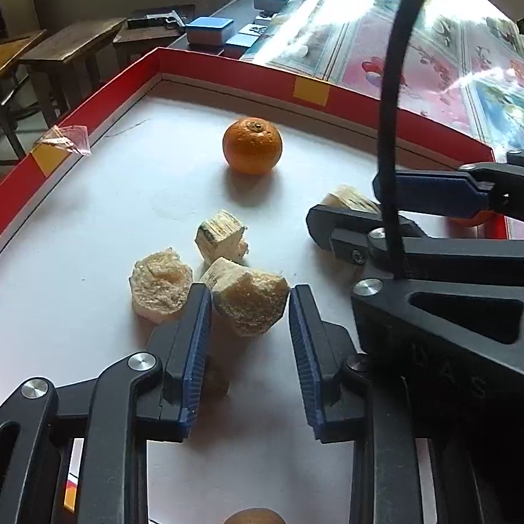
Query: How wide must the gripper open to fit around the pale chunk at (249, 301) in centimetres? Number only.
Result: 2.6
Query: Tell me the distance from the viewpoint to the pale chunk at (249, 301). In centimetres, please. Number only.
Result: 11.5
